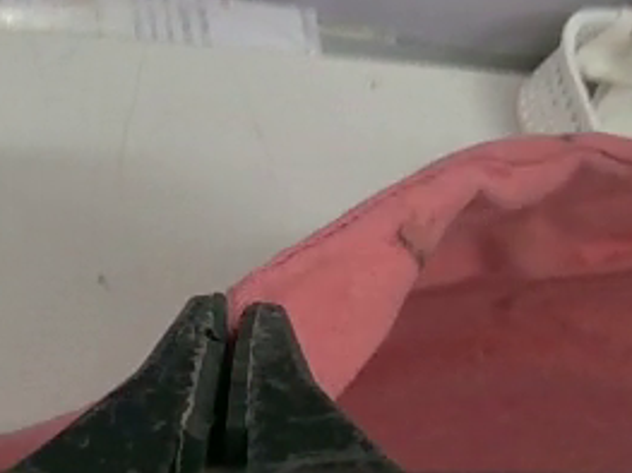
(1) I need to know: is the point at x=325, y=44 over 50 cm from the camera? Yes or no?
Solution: yes
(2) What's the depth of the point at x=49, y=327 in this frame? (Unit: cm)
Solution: It's about 51.2 cm away.
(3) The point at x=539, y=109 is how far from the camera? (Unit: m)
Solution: Its depth is about 0.827 m.
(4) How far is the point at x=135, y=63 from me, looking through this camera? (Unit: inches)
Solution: I'd estimate 24.3 in.
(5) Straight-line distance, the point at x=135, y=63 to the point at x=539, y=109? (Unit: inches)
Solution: Roughly 14.8 in in a straight line.
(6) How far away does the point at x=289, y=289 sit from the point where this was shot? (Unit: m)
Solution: I'd estimate 0.165 m.
